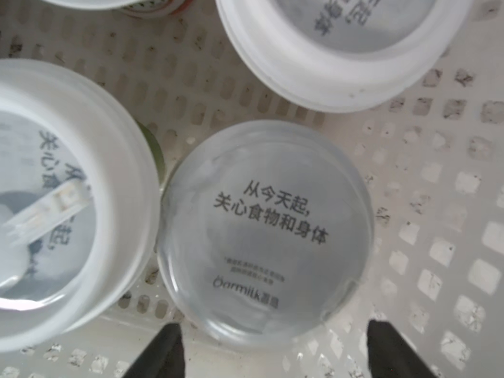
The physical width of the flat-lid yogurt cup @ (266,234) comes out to 7.2cm.
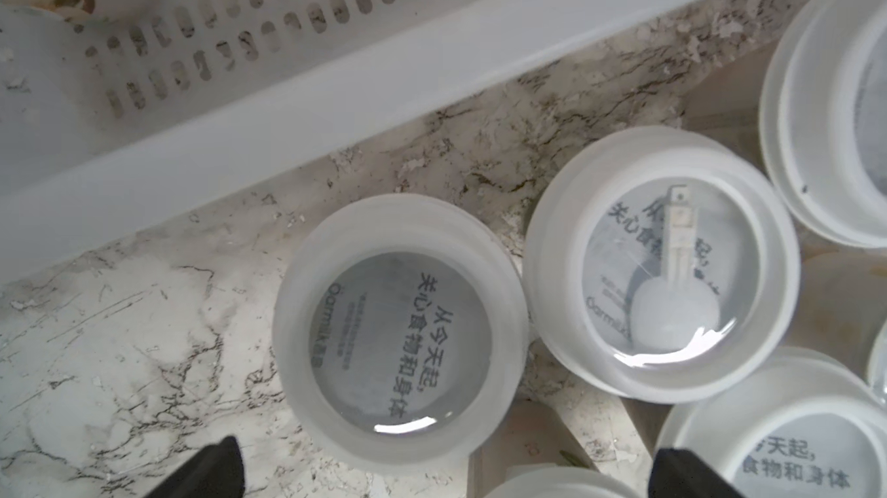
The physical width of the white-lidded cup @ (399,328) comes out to 6.4cm.
